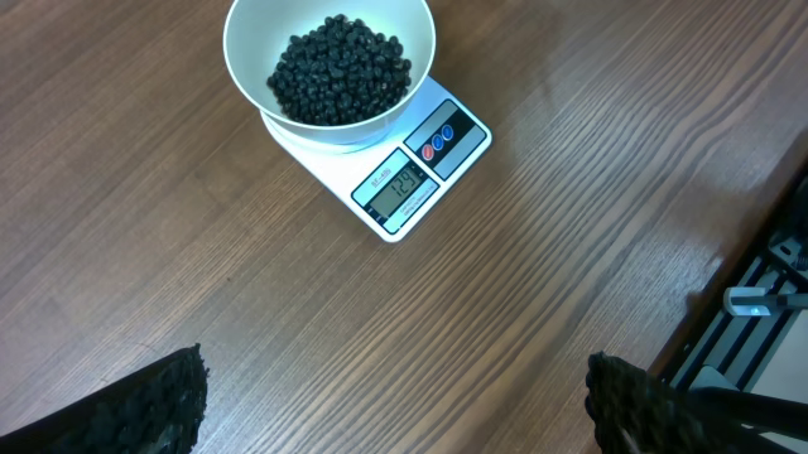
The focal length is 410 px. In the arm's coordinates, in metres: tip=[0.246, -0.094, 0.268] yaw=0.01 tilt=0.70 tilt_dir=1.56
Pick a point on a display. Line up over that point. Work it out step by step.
Display: pixel (397, 191)
Spot straight below the gripper: (398, 339)
Gap right in the picture ≈ -0.004 m
Gap up in the picture ≈ 0.134 m
Picture right, in the arm's axes = (cos(yaw), sin(yaw)) = (cos(0.01), sin(0.01)) = (1.000, 0.010)
Picture up, in the arm's axes = (-sin(yaw), cos(yaw)) = (-0.010, 1.000)
Move = gap right · picture right + gap up · picture up = -0.004 · (1.000, 0.010) + 0.134 · (-0.010, 1.000) = (-0.005, 0.134) m
Target = tip + move = (0.246, -0.094) + (-0.005, 0.134) = (0.241, 0.040) m
Length of the move = √((-0.005)² + 0.134²) = 0.134 m
Already lined up (within 0.02 m)? 0.134 ≥ 0.02, so no
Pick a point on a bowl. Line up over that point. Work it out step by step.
Bowl: pixel (265, 20)
Spot straight below the gripper: (398, 339)
Gap right in the picture ≈ -0.120 m
Gap up in the picture ≈ 0.267 m
Picture right, in the arm's axes = (cos(yaw), sin(yaw)) = (cos(0.01), sin(0.01)) = (1.000, 0.010)
Picture up, in the arm's axes = (-sin(yaw), cos(yaw)) = (-0.010, 1.000)
Move = gap right · picture right + gap up · picture up = -0.120 · (1.000, 0.010) + 0.267 · (-0.010, 1.000) = (-0.123, 0.266) m
Target = tip + move = (0.246, -0.094) + (-0.123, 0.266) = (0.123, 0.172) m
Length of the move = √((-0.123)² + 0.266²) = 0.293 m
Already lined up (within 0.02 m)? 0.293 ≥ 0.02, so no
